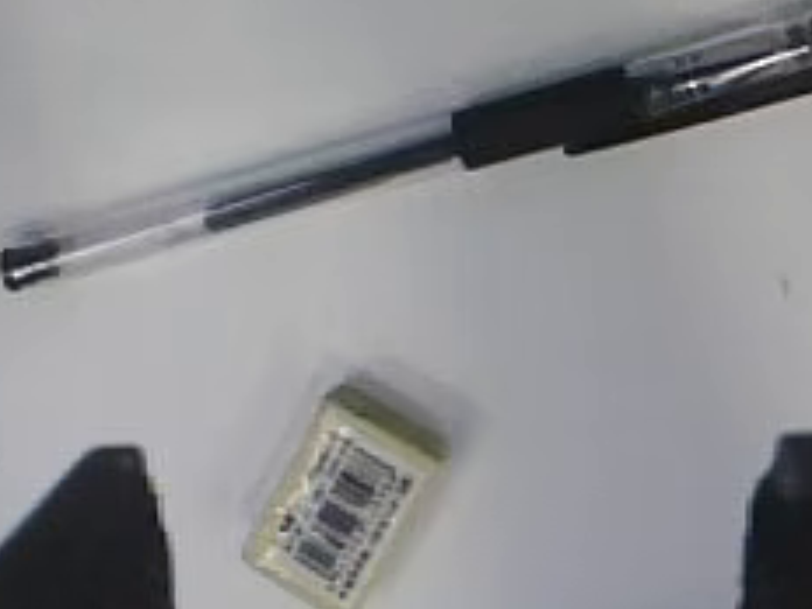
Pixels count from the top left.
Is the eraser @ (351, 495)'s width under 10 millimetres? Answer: no
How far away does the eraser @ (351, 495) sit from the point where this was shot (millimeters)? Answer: 283 millimetres, roughly.
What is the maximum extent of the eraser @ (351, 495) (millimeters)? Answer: Somewhere around 35 millimetres.
